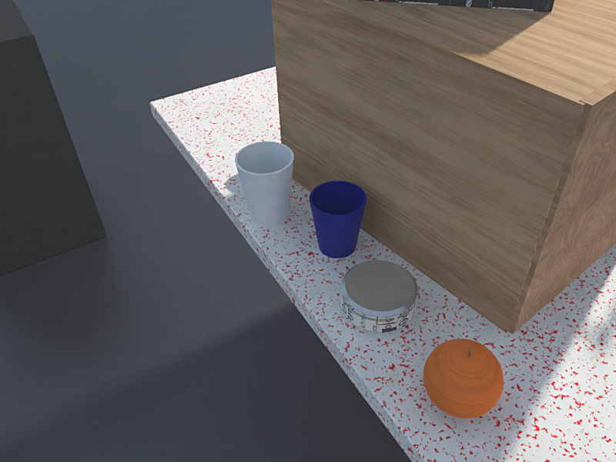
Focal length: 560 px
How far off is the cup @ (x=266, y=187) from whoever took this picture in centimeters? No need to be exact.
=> 69
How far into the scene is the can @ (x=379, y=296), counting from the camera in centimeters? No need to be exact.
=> 61
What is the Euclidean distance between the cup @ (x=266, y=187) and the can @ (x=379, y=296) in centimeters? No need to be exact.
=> 20
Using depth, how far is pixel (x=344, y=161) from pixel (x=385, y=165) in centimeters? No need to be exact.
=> 7
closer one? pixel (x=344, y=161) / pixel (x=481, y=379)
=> pixel (x=481, y=379)
